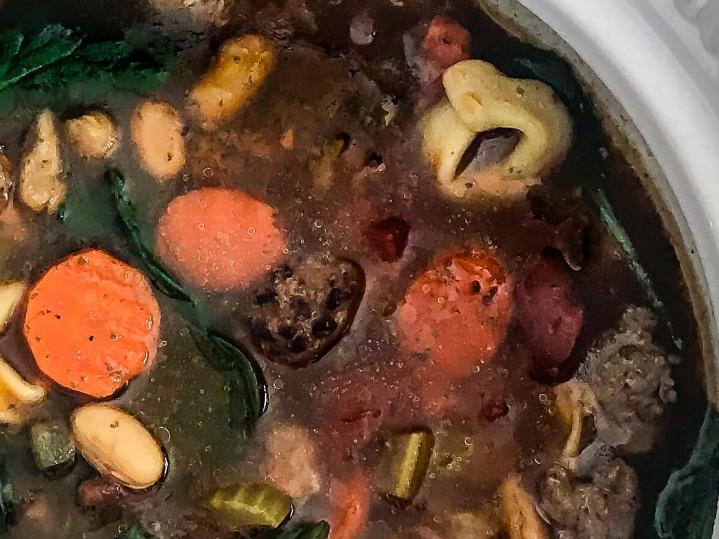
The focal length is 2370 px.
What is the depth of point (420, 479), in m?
0.434
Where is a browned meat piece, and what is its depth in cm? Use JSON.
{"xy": [628, 382], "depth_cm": 42.9}
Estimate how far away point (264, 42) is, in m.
0.440
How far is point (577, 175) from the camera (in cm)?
43.4
